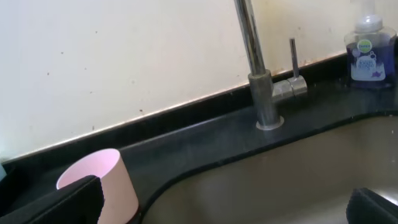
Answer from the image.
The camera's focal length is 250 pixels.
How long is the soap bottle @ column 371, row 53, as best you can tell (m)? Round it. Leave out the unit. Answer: 0.14
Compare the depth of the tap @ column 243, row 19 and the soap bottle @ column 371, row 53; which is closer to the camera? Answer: tap
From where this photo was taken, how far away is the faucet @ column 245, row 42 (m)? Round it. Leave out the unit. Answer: 0.37
